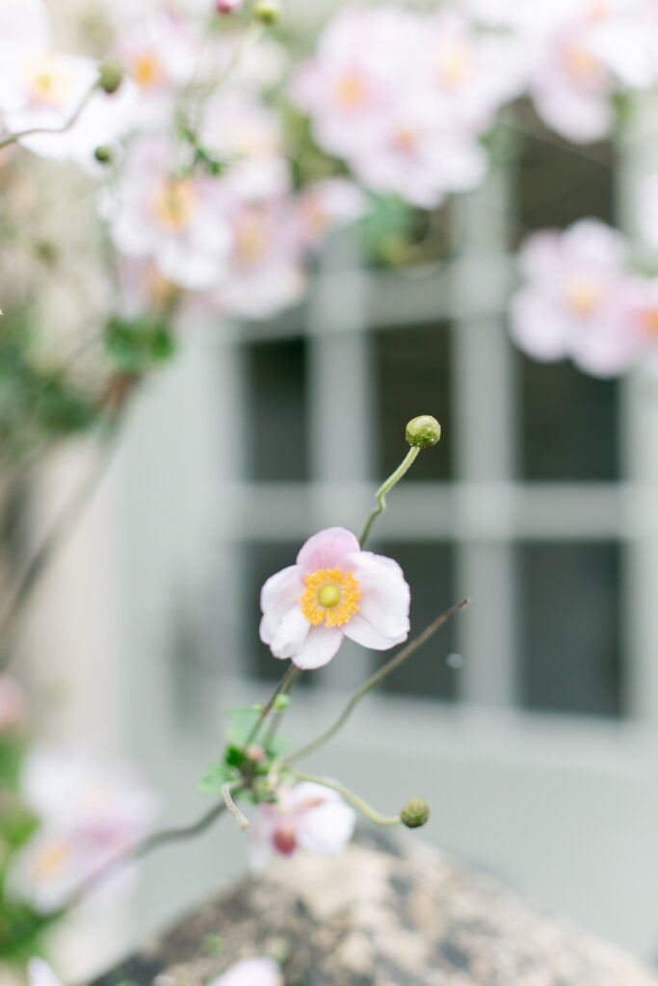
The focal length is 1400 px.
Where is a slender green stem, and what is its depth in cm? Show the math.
Position in the image: (374, 683)
Edge pixels: (283, 764), (468, 600)
Size in the image = sqrt((468 - 283)^2 + (764 - 600)^2) = 247 px
Physical size: about 9.5 cm
Distance from the camera = focal length * physical size / size in the image = 1400 * 9.5 / 247 = 53.8 cm
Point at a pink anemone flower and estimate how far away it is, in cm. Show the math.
Position in the image: (333, 601)
Edge pixels: (260, 622), (405, 581)
Size in the image = sqrt((405 - 260)^2 + (622 - 581)^2) = 151 px
Physical size: about 5.4 cm
Distance from the camera = focal length * physical size / size in the image = 1400 * 5.4 / 151 = 50.1 cm
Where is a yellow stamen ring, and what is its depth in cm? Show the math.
Position in the image: (329, 597)
Edge pixels: (304, 615), (355, 579)
Size in the image = sqrt((355 - 304)^2 + (615 - 579)^2) = 62 px
Physical size: about 2.3 cm
Distance from the camera = focal length * physical size / size in the image = 1400 * 2.3 / 62 = 51.9 cm
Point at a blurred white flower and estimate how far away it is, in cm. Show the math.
Position in the image: (301, 823)
Edge pixels: (249, 841), (352, 808)
Size in the image = sqrt((352 - 249)^2 + (841 - 808)^2) = 108 px
Physical size: about 4.5 cm
Distance from the camera = focal length * physical size / size in the image = 1400 * 4.5 / 108 = 58.3 cm
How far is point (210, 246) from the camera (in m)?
0.812
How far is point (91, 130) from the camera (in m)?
0.636
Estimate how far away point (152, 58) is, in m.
0.791
